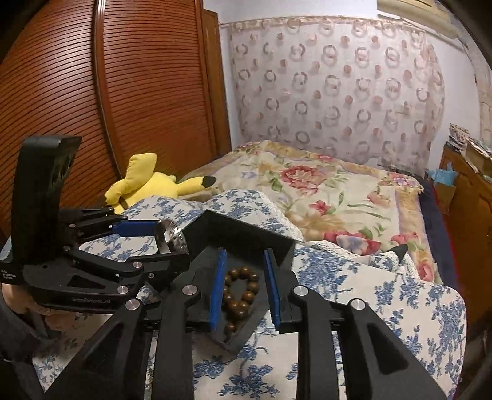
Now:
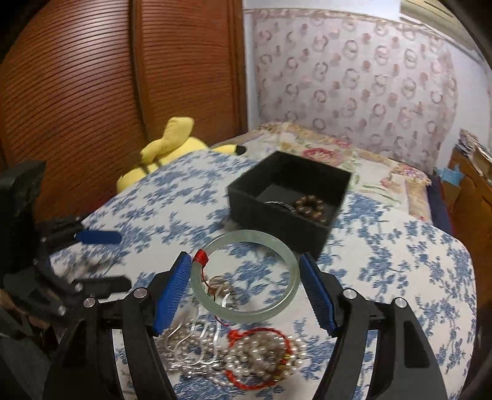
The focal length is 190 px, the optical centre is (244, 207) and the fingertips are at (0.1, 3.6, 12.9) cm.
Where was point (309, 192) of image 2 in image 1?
[249, 258]
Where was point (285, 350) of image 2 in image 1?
out of view
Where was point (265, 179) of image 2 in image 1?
[202, 239]
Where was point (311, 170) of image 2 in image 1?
[242, 234]
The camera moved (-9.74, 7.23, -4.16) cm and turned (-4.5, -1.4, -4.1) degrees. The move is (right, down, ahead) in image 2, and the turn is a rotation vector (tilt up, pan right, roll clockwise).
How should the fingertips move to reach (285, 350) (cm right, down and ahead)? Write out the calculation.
Match in image 1: out of view, so can't triangulate
Depth ≈ 11.7 cm
Right of the camera ≈ 3.3 cm
Down from the camera ≈ 11.4 cm
Offset = (right, down, depth) - fingertips = (3.3, 11.4, 11.7) - (0.1, 3.6, 12.9) = (3.2, 7.8, -1.2) cm
Would closing now pinch that exact spot? no
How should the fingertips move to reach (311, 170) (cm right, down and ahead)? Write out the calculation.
Match in image 1: (242, 234)
Lens distortion: small
Corrected for the turn = (242, 234) rotated by (4.5, 1.4, 4.1) degrees = (245, 219)
Disparity in x = 245 - 311 = -66 px
Pixels from centre = 245 - 244 = 1 px
Depth = (focal length · move right - pixels from centre · move ahead) / disparity = (190 · (-9.74) - 1 · (-4.16)) / (-66) = (-1850.6 - (-4.16)) / (-66) = -1846.44 / (-66) = 28.0 cm
Right of the camera ≈ 10.3 cm
Down from the camera ≈ -5.8 cm
Offset = (right, down, depth) - fingertips = (10.3, -5.8, 28.0) - (0.1, 3.6, 12.9) = (10.2, -9.4, 15.1) cm
Would closing now pinch that exact spot? no
